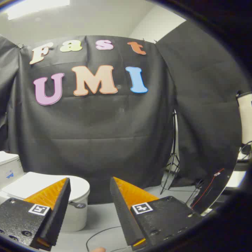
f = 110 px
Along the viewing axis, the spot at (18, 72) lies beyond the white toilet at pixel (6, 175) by 291 millimetres.
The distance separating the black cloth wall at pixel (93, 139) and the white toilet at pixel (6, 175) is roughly 654 millimetres.
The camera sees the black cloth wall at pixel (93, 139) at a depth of 769 millimetres.
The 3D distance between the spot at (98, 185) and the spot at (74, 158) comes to 328 millimetres.
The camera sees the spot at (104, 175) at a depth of 792 millimetres.
